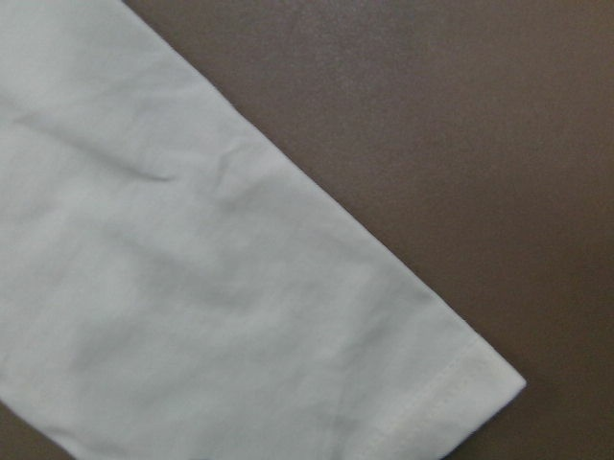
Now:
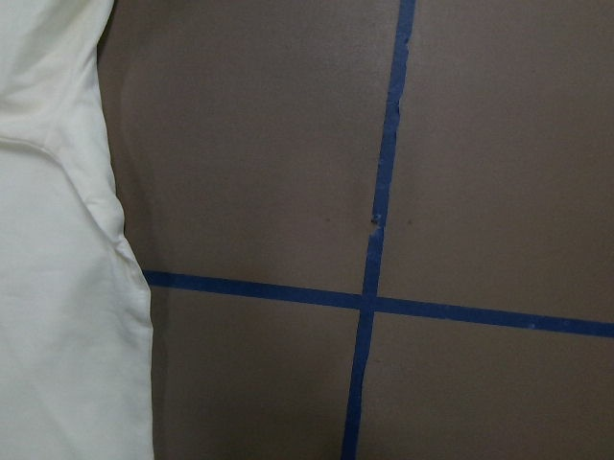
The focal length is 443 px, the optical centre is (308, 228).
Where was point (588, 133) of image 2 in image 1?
out of view
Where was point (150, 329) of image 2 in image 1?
out of view
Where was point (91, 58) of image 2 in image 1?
out of view
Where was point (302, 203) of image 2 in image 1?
out of view
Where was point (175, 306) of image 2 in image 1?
out of view
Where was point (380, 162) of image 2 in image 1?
out of view
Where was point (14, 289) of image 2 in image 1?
out of view
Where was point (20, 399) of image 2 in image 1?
out of view
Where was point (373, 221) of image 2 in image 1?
out of view
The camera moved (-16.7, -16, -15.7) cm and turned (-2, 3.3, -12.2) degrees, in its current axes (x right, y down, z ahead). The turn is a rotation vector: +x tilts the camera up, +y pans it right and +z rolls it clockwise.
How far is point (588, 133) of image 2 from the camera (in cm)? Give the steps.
Same point in image 1: out of view, so can't triangulate
Depth: about 29.6 cm
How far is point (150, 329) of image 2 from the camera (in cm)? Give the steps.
Same point in image 1: out of view, so can't triangulate
Depth: about 28.9 cm
